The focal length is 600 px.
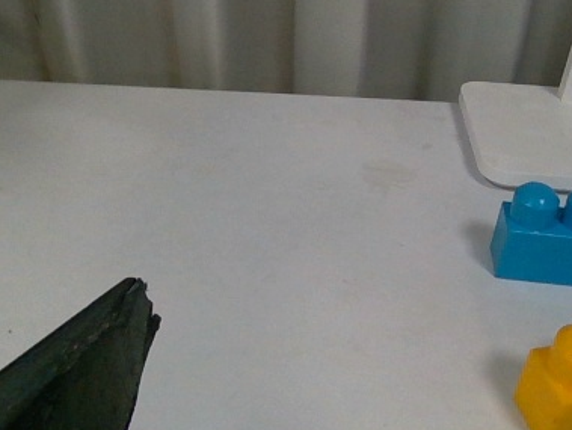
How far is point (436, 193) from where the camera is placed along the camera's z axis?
444 millimetres

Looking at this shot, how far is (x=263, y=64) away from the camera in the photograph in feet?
2.139

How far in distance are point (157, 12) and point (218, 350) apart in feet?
1.380

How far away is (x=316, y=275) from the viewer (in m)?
0.372

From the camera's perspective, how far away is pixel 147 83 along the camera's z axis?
673 millimetres

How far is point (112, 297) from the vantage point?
9.2 cm

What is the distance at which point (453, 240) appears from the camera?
15.67 inches

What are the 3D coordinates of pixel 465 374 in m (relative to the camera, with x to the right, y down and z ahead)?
(0.093, 0.083, 0.308)

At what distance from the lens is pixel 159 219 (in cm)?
42.0

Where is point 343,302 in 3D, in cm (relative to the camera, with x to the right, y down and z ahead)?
(3.4, 5.1, 35.4)

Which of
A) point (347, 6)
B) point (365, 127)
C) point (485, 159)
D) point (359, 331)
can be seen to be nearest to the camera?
point (359, 331)

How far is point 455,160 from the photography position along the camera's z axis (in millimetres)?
484

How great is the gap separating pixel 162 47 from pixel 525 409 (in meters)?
0.517

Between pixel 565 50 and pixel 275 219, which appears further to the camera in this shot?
pixel 565 50

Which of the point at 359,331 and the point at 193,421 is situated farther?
the point at 359,331

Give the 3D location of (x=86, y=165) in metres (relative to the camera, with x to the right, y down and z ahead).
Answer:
(-0.154, -0.039, 0.479)

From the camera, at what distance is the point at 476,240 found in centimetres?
39.8

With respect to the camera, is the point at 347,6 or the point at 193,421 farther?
the point at 347,6

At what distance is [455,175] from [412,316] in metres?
0.164

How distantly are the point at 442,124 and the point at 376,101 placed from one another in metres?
0.074

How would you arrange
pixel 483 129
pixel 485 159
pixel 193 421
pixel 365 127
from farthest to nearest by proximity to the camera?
pixel 365 127
pixel 483 129
pixel 485 159
pixel 193 421

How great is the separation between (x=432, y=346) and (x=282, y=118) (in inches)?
11.21

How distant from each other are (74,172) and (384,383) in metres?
0.290
